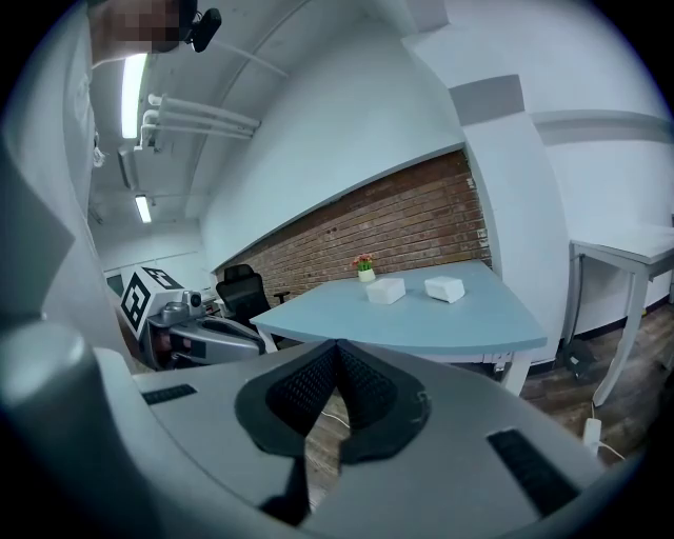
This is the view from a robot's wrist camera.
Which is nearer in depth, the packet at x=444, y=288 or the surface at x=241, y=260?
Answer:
the packet at x=444, y=288
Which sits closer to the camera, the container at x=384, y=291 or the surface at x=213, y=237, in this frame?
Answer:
the container at x=384, y=291
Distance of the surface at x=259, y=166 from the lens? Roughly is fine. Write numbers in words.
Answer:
one hundred fifty-six centimetres
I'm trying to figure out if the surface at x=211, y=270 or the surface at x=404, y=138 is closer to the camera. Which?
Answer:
the surface at x=404, y=138
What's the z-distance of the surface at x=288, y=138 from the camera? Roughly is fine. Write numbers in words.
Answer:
one hundred twenty-four centimetres
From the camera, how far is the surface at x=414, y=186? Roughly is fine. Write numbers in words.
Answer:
ninety-one centimetres
